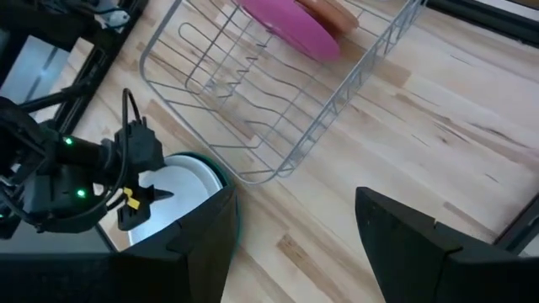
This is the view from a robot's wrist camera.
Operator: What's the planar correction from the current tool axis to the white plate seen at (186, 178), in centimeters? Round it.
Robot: left: 17, then down: 16
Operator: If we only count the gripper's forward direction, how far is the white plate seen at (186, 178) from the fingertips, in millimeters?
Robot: 354
